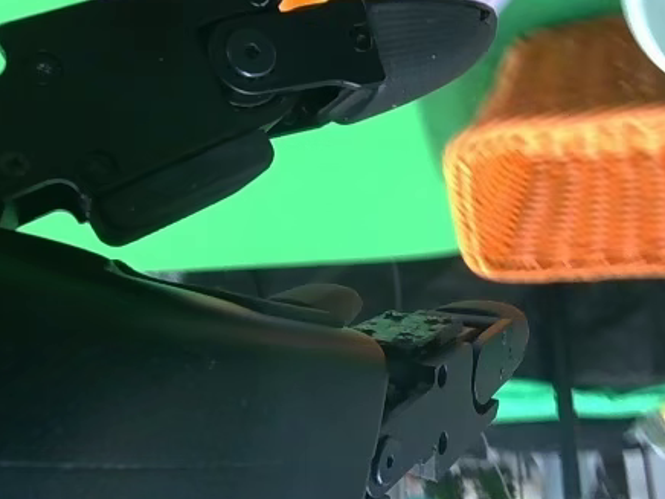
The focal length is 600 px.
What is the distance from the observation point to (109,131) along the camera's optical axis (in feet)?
0.240

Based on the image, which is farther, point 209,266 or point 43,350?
point 209,266

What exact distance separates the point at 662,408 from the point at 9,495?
953 mm

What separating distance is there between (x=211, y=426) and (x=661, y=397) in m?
0.884

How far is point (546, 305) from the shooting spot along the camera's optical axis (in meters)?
0.820

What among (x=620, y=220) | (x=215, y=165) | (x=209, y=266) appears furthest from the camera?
(x=209, y=266)

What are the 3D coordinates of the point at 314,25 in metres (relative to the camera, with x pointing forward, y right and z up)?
(0.086, -0.003, 0.033)

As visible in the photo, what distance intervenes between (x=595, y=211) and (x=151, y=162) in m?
0.364

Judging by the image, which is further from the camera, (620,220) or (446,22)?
(620,220)

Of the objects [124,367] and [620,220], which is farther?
[620,220]

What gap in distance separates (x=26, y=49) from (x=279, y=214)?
43.3 cm

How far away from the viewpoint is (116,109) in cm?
7.4

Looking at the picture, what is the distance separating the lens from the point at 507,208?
1.255ft

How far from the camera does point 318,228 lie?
520 mm

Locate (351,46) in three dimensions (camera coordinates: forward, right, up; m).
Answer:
(0.090, 0.003, 0.031)

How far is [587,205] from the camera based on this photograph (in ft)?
1.256

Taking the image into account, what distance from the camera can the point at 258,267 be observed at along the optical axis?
1.976 ft

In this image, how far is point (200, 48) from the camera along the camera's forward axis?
79 millimetres

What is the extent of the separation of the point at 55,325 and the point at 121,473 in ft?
0.048

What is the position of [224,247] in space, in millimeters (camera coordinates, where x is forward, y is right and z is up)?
(562, -99, 2)

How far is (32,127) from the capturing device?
69 millimetres

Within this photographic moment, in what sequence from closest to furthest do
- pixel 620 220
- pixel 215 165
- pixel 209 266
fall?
1. pixel 215 165
2. pixel 620 220
3. pixel 209 266

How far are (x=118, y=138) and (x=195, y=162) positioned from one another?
0.010 m
